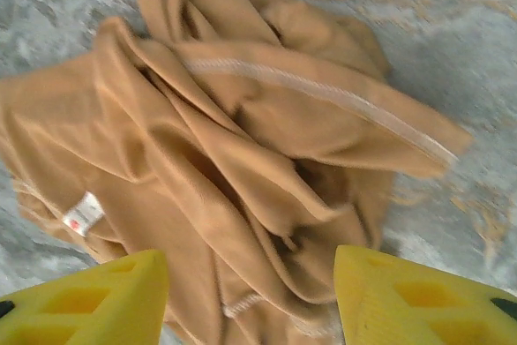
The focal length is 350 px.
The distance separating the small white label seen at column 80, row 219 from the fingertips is 10.1in.
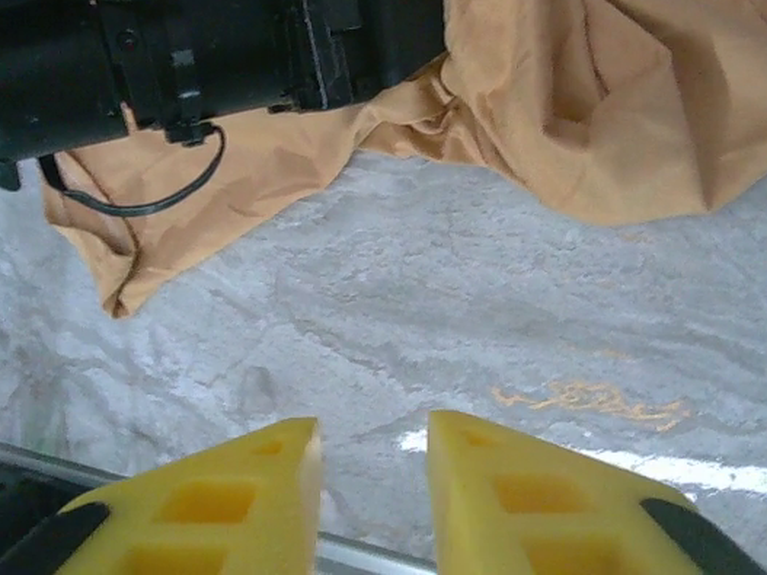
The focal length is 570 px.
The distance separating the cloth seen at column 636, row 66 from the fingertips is 7.0in.
